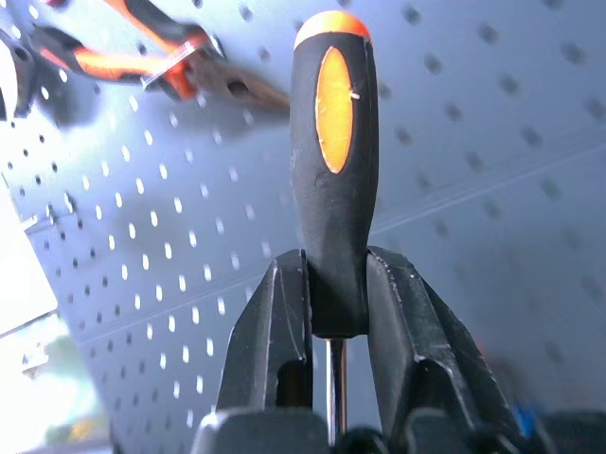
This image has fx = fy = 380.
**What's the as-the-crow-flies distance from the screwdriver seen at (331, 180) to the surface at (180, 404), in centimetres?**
Close to 24.3 cm.

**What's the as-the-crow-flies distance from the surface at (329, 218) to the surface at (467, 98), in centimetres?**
Close to 11.5 cm.

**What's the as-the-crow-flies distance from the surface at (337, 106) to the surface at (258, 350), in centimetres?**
Close to 5.9 cm.

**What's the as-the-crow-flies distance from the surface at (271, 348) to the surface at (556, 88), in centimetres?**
Close to 15.9 cm.

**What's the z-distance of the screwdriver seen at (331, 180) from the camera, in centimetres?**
9.0 cm or so.

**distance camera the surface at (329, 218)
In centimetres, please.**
9.0 cm, roughly.

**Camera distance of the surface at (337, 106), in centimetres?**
9.0 cm, roughly.

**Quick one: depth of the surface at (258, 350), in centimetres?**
Depth: 6.5 cm.

